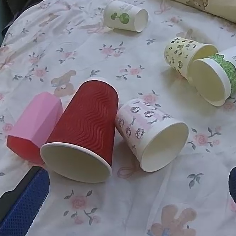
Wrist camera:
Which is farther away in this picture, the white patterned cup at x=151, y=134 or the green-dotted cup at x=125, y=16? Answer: It would be the green-dotted cup.
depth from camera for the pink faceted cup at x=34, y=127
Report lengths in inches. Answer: About 10 inches.
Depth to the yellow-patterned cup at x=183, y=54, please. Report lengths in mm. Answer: Estimated at 313 millimeters.
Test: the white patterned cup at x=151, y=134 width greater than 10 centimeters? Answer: No
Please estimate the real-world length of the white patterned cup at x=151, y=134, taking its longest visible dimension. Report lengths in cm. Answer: 9 centimeters or so.
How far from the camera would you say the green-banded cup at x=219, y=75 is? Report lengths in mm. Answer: Roughly 262 millimeters from the viewpoint.
